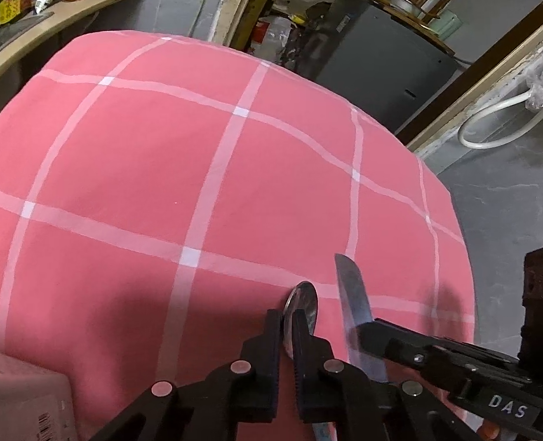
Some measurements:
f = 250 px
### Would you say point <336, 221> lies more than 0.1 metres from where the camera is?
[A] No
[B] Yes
[B]

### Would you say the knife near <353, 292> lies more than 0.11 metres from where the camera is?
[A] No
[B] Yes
[B]

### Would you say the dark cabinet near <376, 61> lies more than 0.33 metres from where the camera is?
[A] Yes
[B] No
[A]

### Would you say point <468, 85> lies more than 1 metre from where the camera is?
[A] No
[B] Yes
[A]

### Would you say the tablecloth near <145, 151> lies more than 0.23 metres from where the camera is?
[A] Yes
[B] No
[B]

